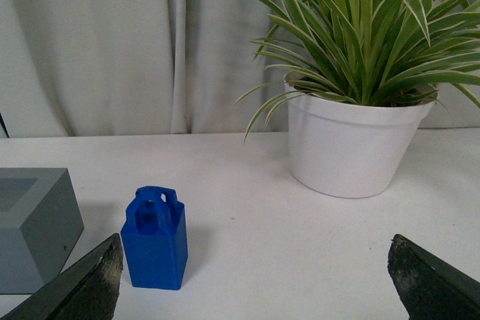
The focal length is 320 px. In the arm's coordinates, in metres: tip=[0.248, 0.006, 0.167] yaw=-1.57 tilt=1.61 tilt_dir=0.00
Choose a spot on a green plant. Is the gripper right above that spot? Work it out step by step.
Green plant: at (373, 40)
Going straight down, the gripper lands: below the picture
Offset right in the picture ~ 0.150 m
Offset up in the picture ~ 0.280 m
Picture right, in the arm's axes = (cos(yaw), sin(yaw)) = (cos(-1.57), sin(-1.57)) = (0.001, -1.000)
Picture up, in the arm's axes = (-sin(yaw), cos(yaw)) = (1.000, 0.001)
Move = offset right * picture right + offset up * picture up = 0.150 * (0.001, -1.000) + 0.280 * (1.000, 0.001) = (0.280, -0.150) m
New position = tip + move = (0.248, 0.006) + (0.280, -0.150) = (0.528, -0.144) m
Distance to move = sqrt(0.280**2 + (-0.150)**2) = 0.318 m
Lined up (within 0.02 m)? 0.318 >= 0.02, so no
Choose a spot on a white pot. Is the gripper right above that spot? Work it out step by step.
White pot: at (346, 147)
Going straight down, the gripper lands: below the picture
Offset right in the picture ~ 0.132 m
Offset up in the picture ~ 0.259 m
Picture right, in the arm's axes = (cos(yaw), sin(yaw)) = (cos(-1.57), sin(-1.57)) = (0.001, -1.000)
Picture up, in the arm's axes = (-sin(yaw), cos(yaw)) = (1.000, 0.001)
Move = offset right * picture right + offset up * picture up = 0.132 * (0.001, -1.000) + 0.259 * (1.000, 0.001) = (0.259, -0.132) m
New position = tip + move = (0.248, 0.006) + (0.259, -0.132) = (0.507, -0.126) m
Distance to move = sqrt(0.259**2 + (-0.132)**2) = 0.291 m
Lined up (within 0.02 m)? 0.291 >= 0.02, so no
